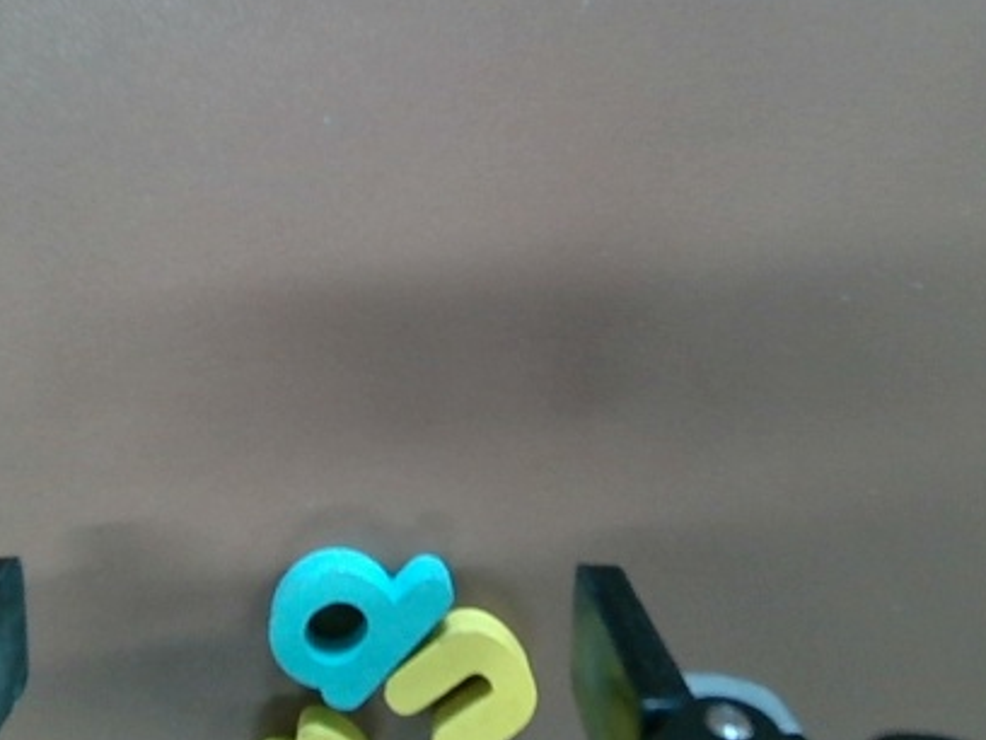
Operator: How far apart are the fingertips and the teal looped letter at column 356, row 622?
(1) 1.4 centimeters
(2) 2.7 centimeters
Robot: 1
